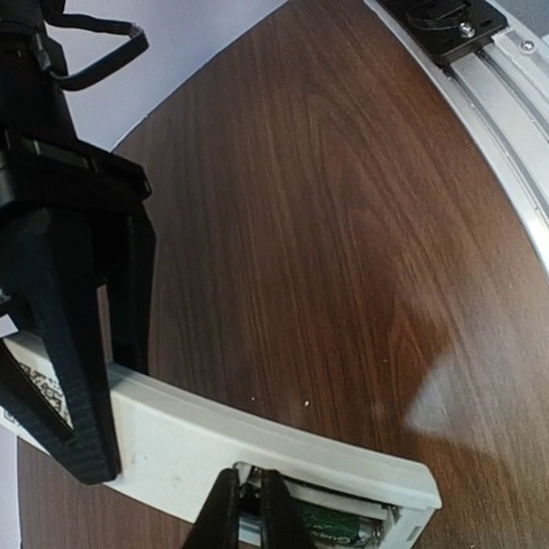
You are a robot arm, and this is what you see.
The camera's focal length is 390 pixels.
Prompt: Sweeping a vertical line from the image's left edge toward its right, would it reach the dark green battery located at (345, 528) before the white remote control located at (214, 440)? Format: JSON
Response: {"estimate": "no"}

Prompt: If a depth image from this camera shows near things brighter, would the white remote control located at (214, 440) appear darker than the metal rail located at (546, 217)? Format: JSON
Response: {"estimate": "no"}

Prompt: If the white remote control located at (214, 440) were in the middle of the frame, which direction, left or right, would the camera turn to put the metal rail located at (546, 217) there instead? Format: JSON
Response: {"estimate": "right"}

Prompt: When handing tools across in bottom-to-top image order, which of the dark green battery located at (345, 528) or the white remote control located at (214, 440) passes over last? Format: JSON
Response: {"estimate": "the white remote control"}

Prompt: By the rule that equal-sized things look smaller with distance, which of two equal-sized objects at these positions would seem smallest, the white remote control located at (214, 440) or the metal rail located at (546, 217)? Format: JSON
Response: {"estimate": "the metal rail"}

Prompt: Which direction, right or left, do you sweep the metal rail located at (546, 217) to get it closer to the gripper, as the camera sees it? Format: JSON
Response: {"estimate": "left"}

